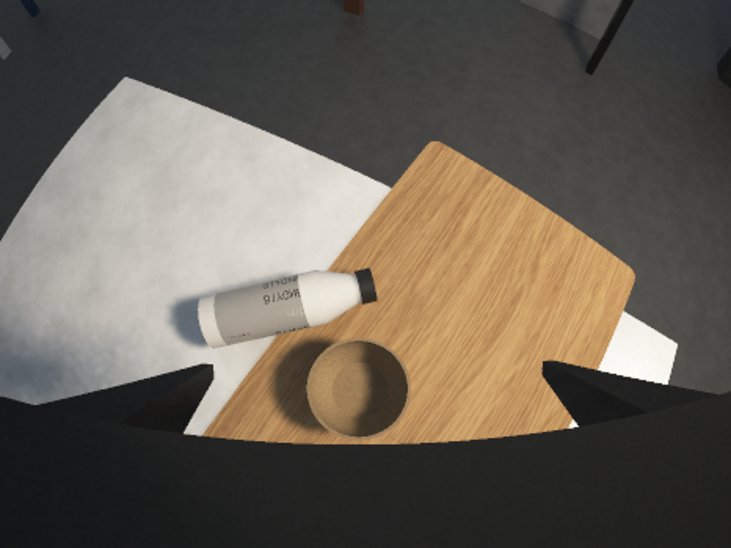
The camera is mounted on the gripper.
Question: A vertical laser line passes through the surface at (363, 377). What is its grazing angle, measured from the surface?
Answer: around 90 degrees

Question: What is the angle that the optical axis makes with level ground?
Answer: around 72 degrees

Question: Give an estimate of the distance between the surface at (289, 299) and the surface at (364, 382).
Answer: around 9.8 cm

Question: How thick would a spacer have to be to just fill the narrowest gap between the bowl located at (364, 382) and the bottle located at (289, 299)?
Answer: around 2.3 cm

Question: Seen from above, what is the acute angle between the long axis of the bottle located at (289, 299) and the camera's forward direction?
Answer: around 78 degrees

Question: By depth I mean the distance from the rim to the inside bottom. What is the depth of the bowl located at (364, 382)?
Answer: around 3.4 cm

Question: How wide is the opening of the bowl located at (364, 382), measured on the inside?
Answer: around 7.7 cm

